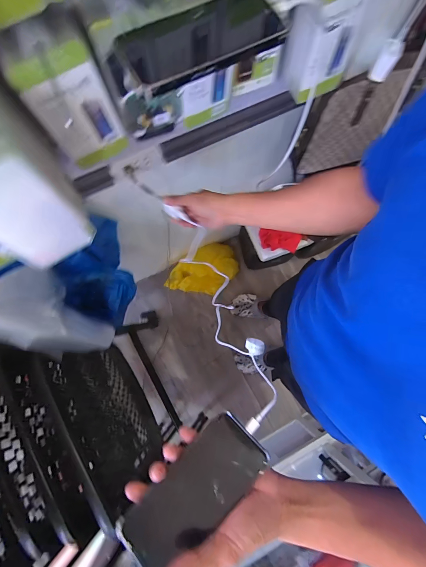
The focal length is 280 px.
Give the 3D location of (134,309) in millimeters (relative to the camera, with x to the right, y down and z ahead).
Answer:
(-371, 121, 1307)

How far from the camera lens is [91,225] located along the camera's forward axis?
1.352 feet

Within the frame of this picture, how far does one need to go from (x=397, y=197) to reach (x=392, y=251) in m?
0.04

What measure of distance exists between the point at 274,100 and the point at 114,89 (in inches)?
15.64

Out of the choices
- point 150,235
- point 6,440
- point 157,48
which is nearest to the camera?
point 157,48

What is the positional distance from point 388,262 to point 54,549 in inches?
28.76

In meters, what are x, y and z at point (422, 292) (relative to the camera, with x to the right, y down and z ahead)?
(0.132, 0.005, 0.174)

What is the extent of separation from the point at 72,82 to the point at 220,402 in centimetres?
125.1

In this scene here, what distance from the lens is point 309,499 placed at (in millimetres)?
314

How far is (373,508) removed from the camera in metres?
0.31

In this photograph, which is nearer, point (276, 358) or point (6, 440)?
point (6, 440)

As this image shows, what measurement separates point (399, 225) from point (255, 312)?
1154 millimetres

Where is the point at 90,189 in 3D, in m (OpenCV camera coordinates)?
(-0.263, -0.203, 0.595)

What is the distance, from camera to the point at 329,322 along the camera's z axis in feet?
0.94

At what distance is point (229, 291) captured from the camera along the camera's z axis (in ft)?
4.73

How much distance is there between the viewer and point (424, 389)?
0.564 feet

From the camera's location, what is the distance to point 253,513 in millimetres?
295

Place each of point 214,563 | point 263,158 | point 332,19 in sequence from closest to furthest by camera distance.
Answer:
point 214,563
point 332,19
point 263,158

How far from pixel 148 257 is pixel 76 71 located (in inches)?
33.64

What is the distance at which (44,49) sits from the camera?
0.28 m

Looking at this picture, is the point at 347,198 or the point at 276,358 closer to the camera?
the point at 347,198

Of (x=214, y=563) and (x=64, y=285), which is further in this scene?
(x=64, y=285)

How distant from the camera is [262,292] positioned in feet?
4.76
